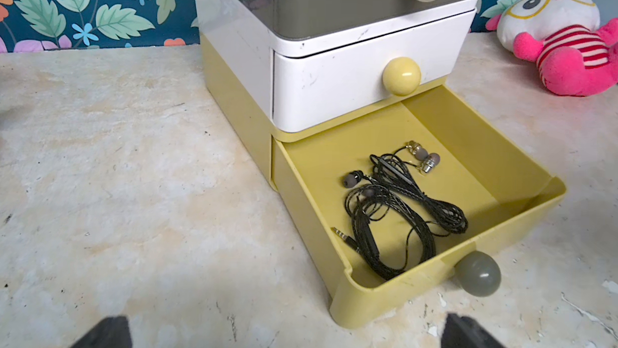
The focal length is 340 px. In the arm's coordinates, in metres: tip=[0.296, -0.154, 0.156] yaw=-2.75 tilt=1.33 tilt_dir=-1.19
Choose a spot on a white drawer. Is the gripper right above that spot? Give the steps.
White drawer: pixel (330, 83)
Going straight down, the gripper lands: below the image
Offset right in the image ~ 0.029 m
Offset up in the image ~ 0.175 m
Image right, in the arm's axes = (cos(yaw), sin(yaw)) = (cos(-2.75), sin(-2.75)) = (-0.924, -0.382)
Image up, in the arm's axes = (-sin(yaw), cos(yaw)) = (0.382, -0.924)
Move = offset right * image right + offset up * image up = 0.029 * (-0.924, -0.382) + 0.175 * (0.382, -0.924) = (0.040, -0.173) m
Target = tip + move = (0.296, -0.154) + (0.040, -0.173) = (0.336, -0.327) m
Distance to move = sqrt(0.040**2 + (-0.173)**2) = 0.178 m
Lined up (within 0.02 m)? 0.178 >= 0.02, so no
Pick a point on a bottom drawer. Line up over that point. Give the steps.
Bottom drawer: pixel (487, 177)
Going straight down, the gripper lands: below the image
Offset right in the image ~ 0.193 m
Offset up in the image ~ 0.183 m
Image right, in the arm's axes = (cos(yaw), sin(yaw)) = (cos(-2.75), sin(-2.75)) = (-0.924, -0.382)
Image up, in the arm's axes = (-sin(yaw), cos(yaw)) = (0.382, -0.924)
Move = offset right * image right + offset up * image up = 0.193 * (-0.924, -0.382) + 0.183 * (0.382, -0.924) = (-0.108, -0.243) m
Target = tip + move = (0.296, -0.154) + (-0.108, -0.243) = (0.188, -0.397) m
Distance to move = sqrt((-0.108)**2 + (-0.243)**2) = 0.266 m
Lined up before the move (within 0.02 m)? 0.266 >= 0.02, so no
